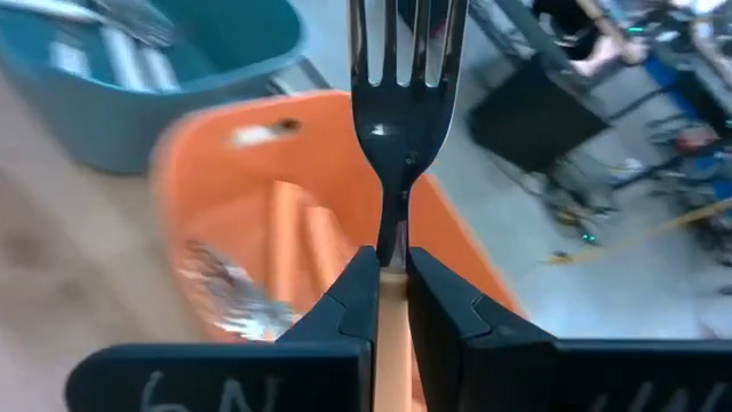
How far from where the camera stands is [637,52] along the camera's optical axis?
1.989 m

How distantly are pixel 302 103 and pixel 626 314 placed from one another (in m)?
2.814

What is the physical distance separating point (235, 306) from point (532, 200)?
7.891 ft

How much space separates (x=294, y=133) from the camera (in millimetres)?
290

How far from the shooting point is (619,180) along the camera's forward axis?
2.962 meters

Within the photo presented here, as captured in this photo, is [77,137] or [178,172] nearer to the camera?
[178,172]

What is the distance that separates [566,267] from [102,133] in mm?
2471

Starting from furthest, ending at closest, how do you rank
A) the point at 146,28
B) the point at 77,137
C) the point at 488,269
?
the point at 146,28
the point at 488,269
the point at 77,137

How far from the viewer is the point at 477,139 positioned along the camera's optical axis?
230.1 cm

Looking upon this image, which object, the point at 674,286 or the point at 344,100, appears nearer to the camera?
the point at 344,100

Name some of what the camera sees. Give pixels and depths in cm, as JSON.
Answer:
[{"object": "orange-pink handle", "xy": [392, 275], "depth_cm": 10.0}]

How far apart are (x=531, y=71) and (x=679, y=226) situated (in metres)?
2.874

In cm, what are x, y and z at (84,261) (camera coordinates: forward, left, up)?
(24.7, 18.8, -3.8)

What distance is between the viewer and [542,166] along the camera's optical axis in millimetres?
2456

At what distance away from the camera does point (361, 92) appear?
10.2 centimetres

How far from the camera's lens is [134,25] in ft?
1.114

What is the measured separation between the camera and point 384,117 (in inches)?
4.00

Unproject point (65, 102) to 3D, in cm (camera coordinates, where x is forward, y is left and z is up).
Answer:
(20.3, 16.4, 5.6)
